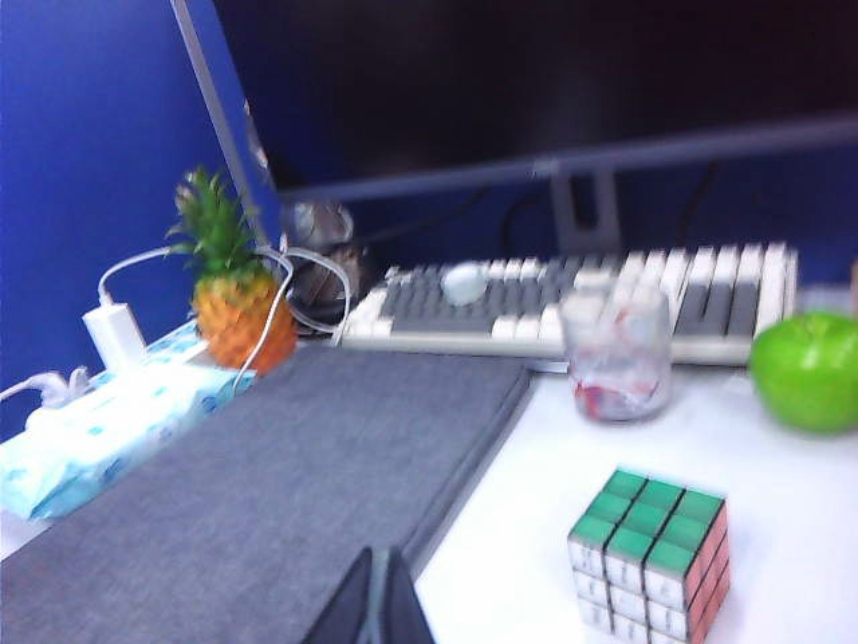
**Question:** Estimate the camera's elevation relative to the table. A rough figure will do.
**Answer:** The camera is at 28 centimeters.

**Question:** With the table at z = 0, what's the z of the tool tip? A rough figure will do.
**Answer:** The tips are 21 centimeters up.

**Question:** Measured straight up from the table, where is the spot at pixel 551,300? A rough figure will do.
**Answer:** It's 5 centimeters up.

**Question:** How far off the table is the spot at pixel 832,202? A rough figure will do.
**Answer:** It's 9 centimeters up.

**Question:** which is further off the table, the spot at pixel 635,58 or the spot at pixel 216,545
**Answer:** It's the spot at pixel 635,58.

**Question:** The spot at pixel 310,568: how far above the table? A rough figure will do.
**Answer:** Its height is 2 centimeters.

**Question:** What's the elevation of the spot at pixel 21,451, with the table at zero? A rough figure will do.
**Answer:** It's 5 centimeters up.

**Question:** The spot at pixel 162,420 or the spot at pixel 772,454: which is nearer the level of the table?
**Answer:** It's the spot at pixel 772,454.

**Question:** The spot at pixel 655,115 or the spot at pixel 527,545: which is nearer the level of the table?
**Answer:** It's the spot at pixel 527,545.

